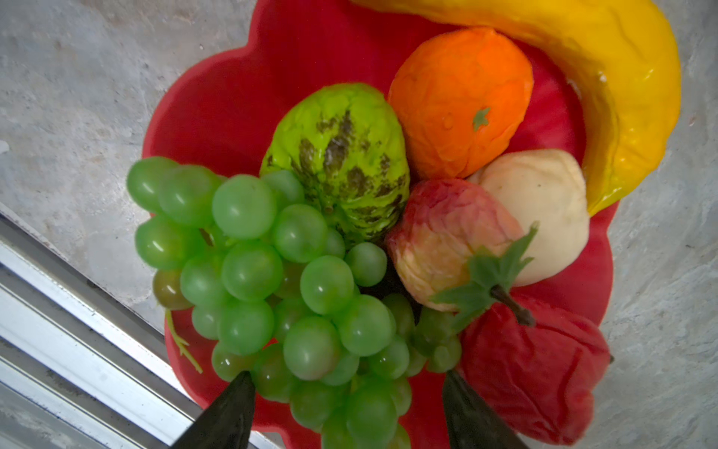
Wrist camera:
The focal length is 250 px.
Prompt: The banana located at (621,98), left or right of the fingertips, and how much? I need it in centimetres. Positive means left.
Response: -11.8

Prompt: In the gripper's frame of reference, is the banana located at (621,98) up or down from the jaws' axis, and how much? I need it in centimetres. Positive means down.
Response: -8.9

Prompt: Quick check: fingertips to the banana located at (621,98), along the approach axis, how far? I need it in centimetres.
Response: 6.1

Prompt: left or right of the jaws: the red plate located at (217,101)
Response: left

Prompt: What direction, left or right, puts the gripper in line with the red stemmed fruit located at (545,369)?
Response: right

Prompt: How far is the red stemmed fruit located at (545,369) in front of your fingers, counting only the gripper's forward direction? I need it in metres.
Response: 0.014

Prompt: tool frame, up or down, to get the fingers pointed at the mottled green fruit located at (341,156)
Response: up

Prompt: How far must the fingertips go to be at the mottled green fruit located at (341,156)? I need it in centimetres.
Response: 7.7

